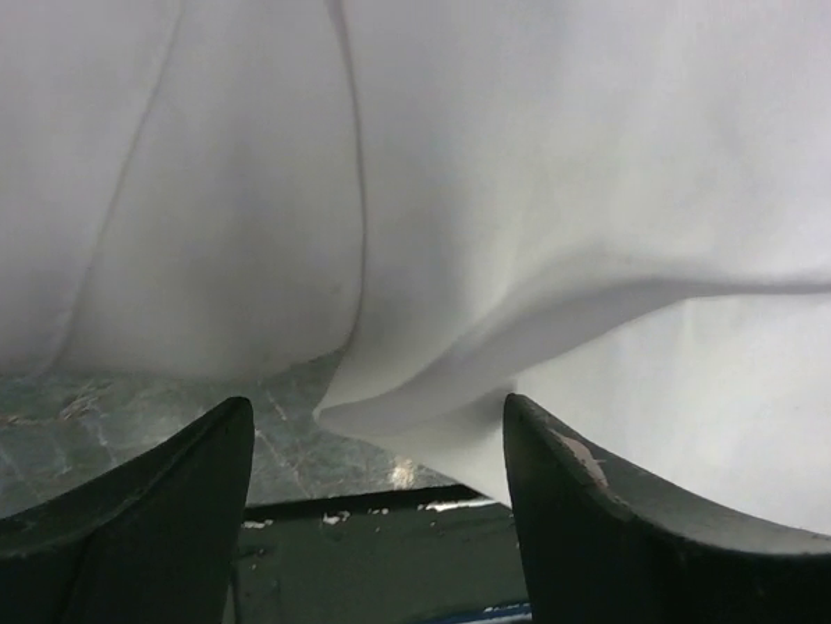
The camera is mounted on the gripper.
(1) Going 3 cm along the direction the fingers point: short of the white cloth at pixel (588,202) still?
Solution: Yes.
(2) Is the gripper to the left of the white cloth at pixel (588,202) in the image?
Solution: Yes.
